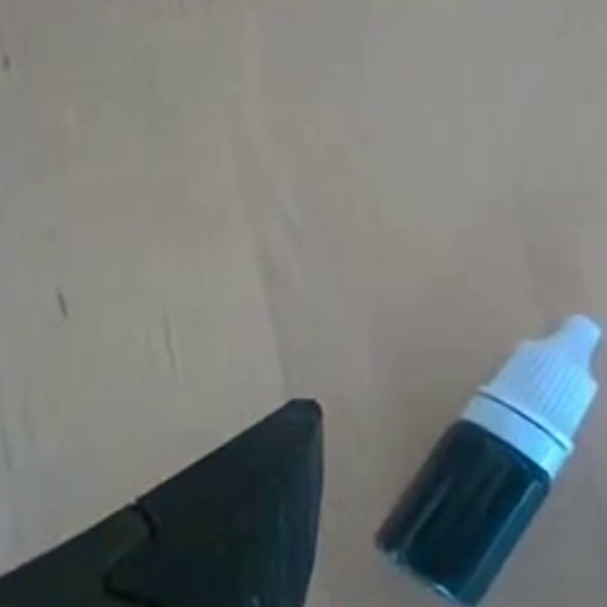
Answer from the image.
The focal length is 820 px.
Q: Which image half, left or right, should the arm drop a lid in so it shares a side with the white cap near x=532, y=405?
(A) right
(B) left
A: (A)
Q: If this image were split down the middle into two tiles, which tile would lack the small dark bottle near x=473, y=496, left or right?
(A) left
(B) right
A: (A)
